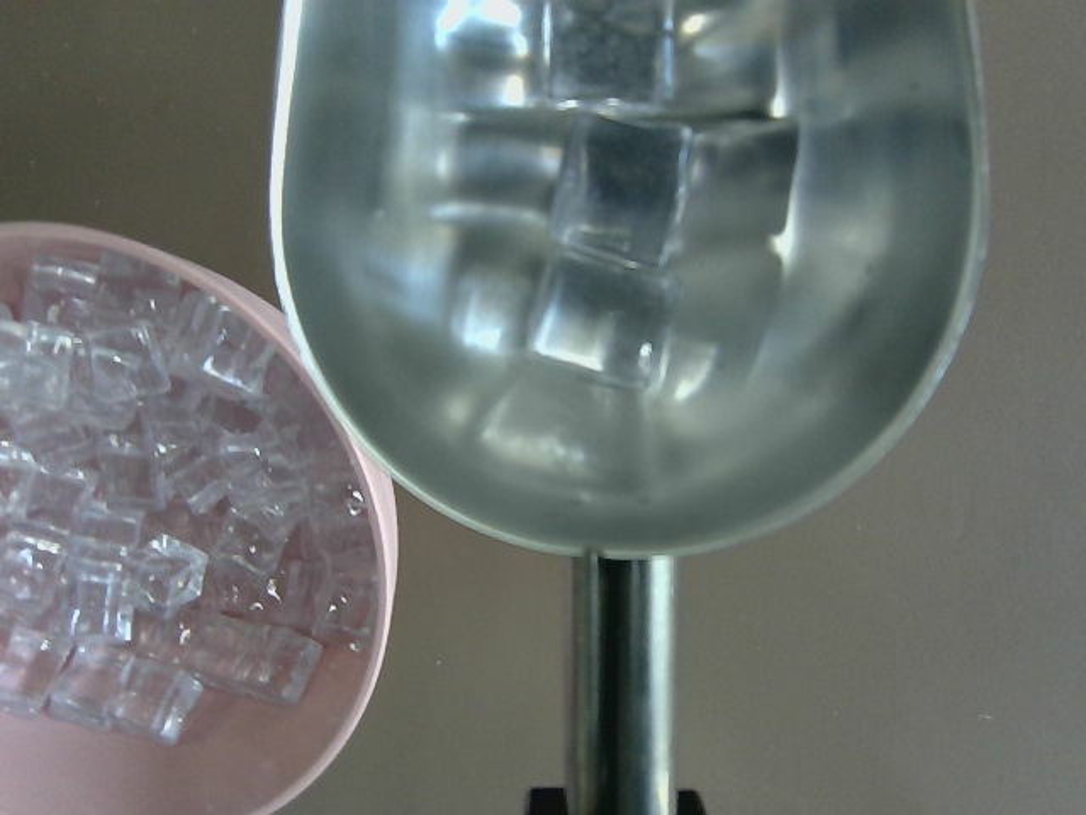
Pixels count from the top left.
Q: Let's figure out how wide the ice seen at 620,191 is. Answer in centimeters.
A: 1.7 cm
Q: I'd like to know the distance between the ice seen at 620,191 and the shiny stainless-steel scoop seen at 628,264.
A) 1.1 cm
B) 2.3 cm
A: A) 1.1 cm
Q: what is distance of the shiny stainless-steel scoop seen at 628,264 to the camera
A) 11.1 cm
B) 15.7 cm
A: A) 11.1 cm
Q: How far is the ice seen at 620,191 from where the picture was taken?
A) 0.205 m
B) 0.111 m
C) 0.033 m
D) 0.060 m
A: B) 0.111 m
